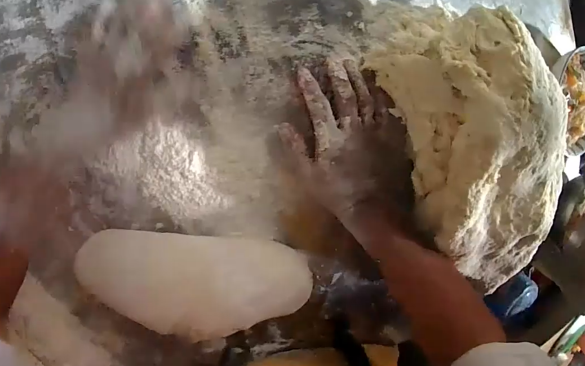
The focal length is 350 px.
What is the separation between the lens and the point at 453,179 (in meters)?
0.321

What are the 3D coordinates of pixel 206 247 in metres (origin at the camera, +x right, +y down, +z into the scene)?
(-0.103, 0.080, 0.409)

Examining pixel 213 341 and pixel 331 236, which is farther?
pixel 213 341

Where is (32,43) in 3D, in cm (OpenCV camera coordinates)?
(-29.4, -15.2, 28.8)

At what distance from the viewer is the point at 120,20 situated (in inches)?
11.06

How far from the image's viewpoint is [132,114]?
320 mm

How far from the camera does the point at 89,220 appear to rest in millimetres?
387

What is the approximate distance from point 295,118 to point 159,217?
0.669ft

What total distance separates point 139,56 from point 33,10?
0.528ft

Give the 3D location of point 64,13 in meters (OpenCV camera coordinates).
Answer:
(-0.249, -0.183, 0.287)

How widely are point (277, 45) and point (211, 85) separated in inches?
3.30

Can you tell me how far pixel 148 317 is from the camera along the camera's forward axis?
1.174 ft

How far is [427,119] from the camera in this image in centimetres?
32.3

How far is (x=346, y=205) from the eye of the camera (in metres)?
0.380

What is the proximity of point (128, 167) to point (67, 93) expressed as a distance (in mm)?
113

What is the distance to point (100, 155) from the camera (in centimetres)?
35.7

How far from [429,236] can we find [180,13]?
372 mm

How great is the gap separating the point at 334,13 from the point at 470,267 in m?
0.350

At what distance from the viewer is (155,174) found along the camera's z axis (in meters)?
0.375
